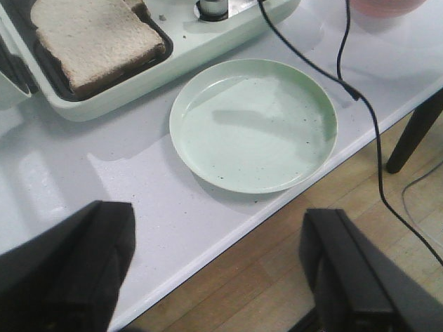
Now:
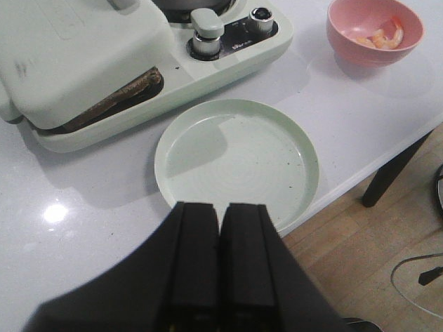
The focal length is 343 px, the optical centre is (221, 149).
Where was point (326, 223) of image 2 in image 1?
[350, 191]
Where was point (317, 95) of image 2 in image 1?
[332, 50]
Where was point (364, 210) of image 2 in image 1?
[389, 176]
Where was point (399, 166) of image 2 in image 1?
[424, 128]
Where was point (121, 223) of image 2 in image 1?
[142, 185]
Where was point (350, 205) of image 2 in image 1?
[374, 172]
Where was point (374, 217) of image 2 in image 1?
[400, 183]
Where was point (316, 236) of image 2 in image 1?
[341, 205]
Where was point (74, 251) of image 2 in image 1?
hidden
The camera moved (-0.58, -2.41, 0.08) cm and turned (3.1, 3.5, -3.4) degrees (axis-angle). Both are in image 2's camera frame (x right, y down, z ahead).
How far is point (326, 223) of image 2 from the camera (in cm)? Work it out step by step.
Same point in image 1: (350, 191)
Lens distortion: small
With the camera's turn undone = (350, 191) rotated by (-3.1, -3.5, 3.4) degrees = (324, 216)
Disparity in y = 216 - 223 = -7 px, too small to triangulate
Depth: about 122.2 cm
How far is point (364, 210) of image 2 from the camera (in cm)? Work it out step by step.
Same point in image 1: (389, 176)
Lens distortion: small
With the camera's turn undone = (389, 176) rotated by (-3.1, -3.5, 3.4) degrees = (362, 203)
Disparity in y = 203 - 210 = -7 px, too small to triangulate
Depth: about 126.1 cm
